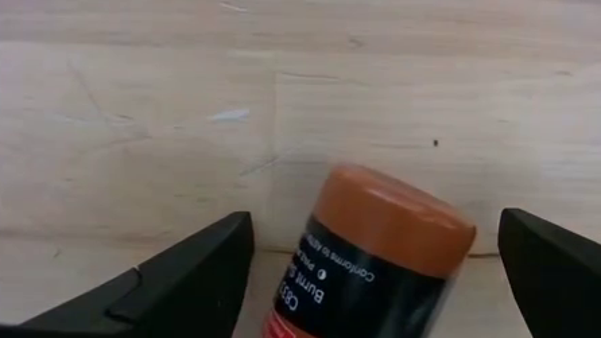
The left-right offset of the brown bottle with respect to the end effector is 0.6 cm to the left.
